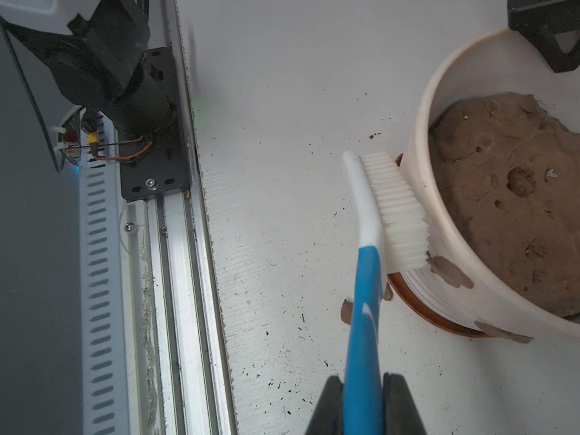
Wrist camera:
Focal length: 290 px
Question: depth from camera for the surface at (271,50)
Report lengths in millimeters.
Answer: 410 mm

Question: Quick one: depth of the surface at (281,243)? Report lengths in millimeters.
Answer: 331 mm

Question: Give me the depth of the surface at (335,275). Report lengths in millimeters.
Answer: 313 mm

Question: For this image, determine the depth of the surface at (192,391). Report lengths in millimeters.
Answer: 300 mm

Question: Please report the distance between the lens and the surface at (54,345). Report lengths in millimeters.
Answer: 328 mm

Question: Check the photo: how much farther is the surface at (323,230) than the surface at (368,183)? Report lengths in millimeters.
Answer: 194 mm

